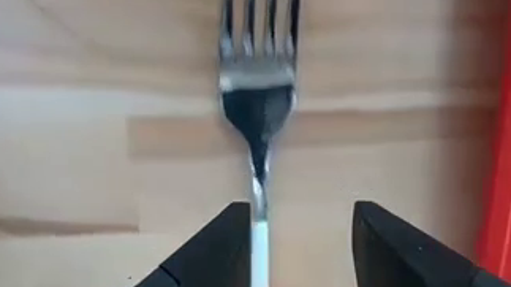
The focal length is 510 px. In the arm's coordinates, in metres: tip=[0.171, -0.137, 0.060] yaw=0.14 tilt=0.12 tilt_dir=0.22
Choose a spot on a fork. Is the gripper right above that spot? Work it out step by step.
Fork: pixel (255, 64)
Spot straight below the gripper: (265, 122)
Error right in the picture: about -0.003 m
Error up in the picture: about 0.021 m
Picture right, in the arm's axes = (cos(yaw), sin(yaw)) = (cos(0.14), sin(0.14)) = (0.990, 0.140)
Picture up, in the arm's axes = (-sin(yaw), cos(yaw)) = (-0.140, 0.990)
Move = error right * picture right + error up * picture up = -0.003 * (0.990, 0.140) + 0.021 * (-0.140, 0.990) = (-0.006, 0.020) m
New position = tip + move = (0.171, -0.137) + (-0.006, 0.020) = (0.165, -0.117) m
Distance to move = sqrt((-0.006)^2 + 0.020^2) = 0.021 m
Lined up (within 0.02 m)? 0.021 >= 0.02, so no
